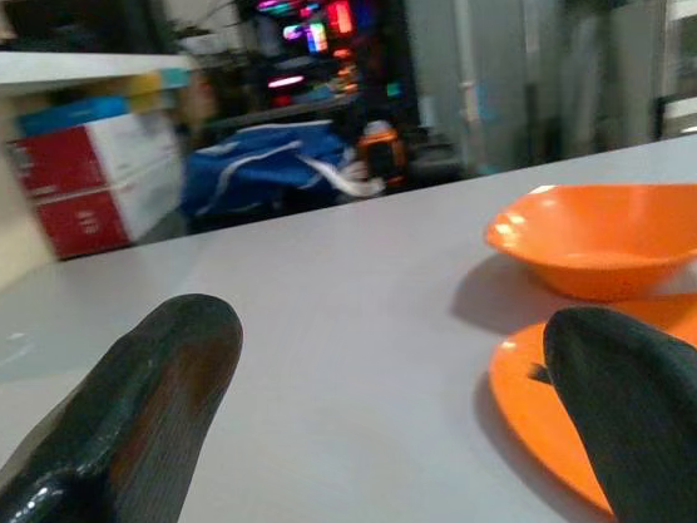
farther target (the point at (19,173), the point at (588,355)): The point at (19,173)
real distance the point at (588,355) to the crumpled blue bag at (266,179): 0.772m
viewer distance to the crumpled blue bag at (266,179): 0.826m
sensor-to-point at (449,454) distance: 0.272m
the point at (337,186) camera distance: 0.844m
